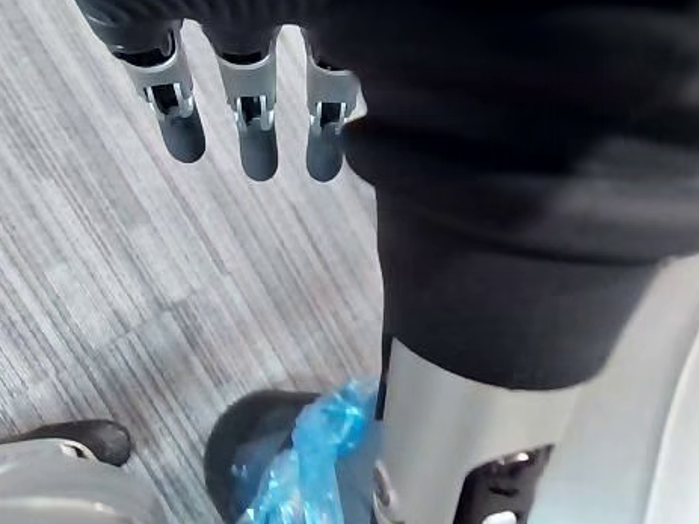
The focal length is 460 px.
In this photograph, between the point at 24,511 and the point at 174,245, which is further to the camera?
the point at 174,245

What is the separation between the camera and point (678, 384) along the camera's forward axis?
1.648ft

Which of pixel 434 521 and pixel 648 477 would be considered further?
pixel 648 477

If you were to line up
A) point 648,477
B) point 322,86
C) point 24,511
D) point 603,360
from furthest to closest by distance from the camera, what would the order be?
point 648,477 → point 24,511 → point 322,86 → point 603,360

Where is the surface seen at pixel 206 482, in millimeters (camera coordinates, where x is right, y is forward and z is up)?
(-164, 534, -251)

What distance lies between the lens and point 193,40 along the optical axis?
57.3cm

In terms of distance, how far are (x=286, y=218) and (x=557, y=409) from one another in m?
0.549

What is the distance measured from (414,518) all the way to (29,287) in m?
0.523

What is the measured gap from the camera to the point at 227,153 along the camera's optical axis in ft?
1.899

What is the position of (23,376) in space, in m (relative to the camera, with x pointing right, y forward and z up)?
(-0.334, 0.471, -0.117)

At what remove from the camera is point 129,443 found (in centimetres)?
49.9

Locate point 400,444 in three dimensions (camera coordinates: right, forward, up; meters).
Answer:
(0.009, 0.084, -0.033)

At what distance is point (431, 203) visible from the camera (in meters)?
0.060

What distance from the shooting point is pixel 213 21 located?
8.0cm

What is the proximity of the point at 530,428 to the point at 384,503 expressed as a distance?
0.034m

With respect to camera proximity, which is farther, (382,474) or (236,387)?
(236,387)

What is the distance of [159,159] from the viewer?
21.38 inches

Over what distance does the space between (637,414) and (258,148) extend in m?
0.534

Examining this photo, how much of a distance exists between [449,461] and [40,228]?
54.0cm

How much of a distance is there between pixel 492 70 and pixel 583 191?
1.8 centimetres

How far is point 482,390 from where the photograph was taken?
72mm

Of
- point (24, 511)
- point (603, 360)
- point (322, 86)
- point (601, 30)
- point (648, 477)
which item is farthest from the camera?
point (648, 477)

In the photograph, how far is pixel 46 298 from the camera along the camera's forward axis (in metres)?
0.485
